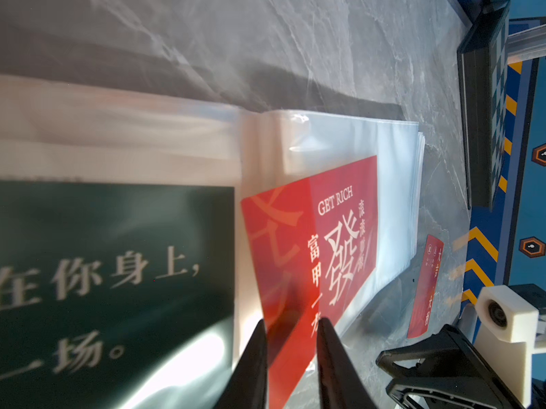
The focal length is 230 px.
To get the red card seen at (431, 263) closer to the gripper, should someone slide it right or left in the camera image?
Left.
Between the dark green card seen at (106, 264) and the image centre, which has the smaller pixel x-coordinate, the centre or the object?
The object.
Put a dot at the midpoint of the dark green card seen at (106, 264) and the red card seen at (431, 263): is the dark green card seen at (106, 264) to the dot's left or right?
Left.
Which statement about distance from the camera is true: the red card seen at (431, 263) is nearer or the dark green card seen at (106, 264) is nearer?
The dark green card is nearer.
